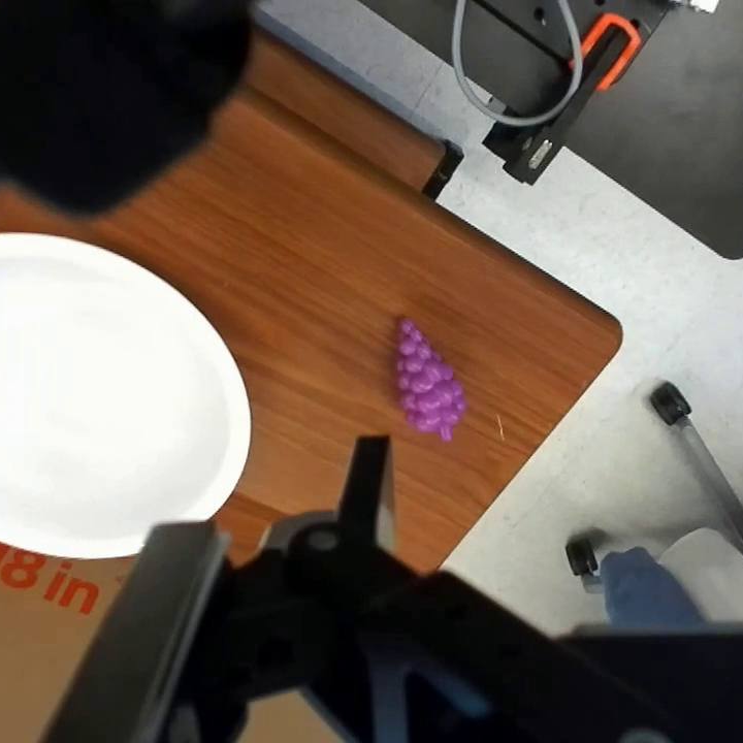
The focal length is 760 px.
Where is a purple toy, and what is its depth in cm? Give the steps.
Pixel: (429, 385)
Edge pixels: (422, 334), (437, 436)
Span in pixels = √((437 - 422)² + (436 - 334)²) = 103 px
Physical span ≈ 6.7 cm
Distance from the camera = focal length · physical span / span in pixels = 760 · 6.7 / 103 = 49.4 cm
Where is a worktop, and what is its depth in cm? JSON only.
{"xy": [305, 236], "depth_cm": 45.9}
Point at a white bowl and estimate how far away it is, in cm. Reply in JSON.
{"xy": [51, 396], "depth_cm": 48.6}
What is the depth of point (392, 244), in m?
0.465
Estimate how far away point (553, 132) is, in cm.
44.1
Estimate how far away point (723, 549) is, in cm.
121.3
